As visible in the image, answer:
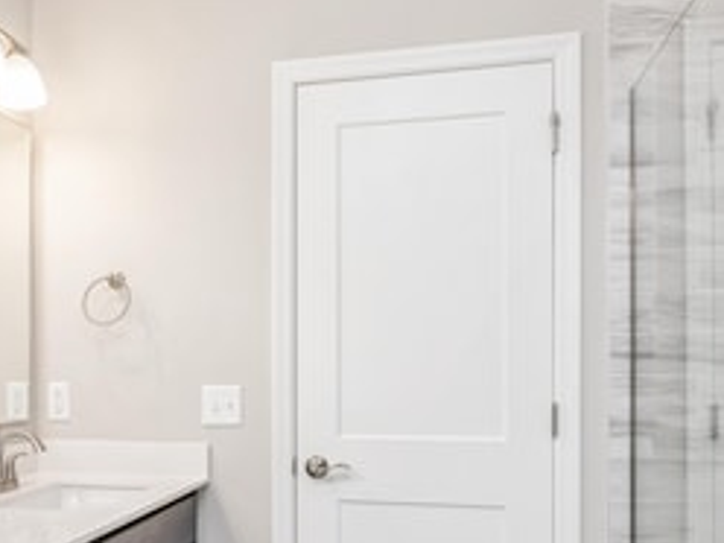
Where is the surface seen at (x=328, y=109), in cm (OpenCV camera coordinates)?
(-12, -46, 236)

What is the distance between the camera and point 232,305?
233cm

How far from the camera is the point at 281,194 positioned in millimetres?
2332

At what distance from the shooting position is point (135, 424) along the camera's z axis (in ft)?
7.60

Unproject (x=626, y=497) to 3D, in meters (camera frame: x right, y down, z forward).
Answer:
(0.69, 0.62, 2.19)

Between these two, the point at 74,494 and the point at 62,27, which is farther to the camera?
the point at 62,27

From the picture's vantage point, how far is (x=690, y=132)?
2003mm

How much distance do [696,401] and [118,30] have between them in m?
1.96

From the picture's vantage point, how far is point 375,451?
7.37ft

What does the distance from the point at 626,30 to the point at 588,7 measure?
121 mm

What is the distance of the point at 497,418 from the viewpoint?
7.33 feet

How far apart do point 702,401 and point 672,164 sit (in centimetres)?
59

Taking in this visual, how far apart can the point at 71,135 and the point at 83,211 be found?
0.82 feet

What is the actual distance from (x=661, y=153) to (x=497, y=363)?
26.4 inches

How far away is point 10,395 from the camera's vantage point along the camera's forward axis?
2.21m

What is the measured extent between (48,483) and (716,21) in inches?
81.9

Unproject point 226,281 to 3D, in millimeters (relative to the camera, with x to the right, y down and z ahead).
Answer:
(-426, 38, 2341)

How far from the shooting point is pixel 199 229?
2368 millimetres

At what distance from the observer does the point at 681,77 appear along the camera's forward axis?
2080mm
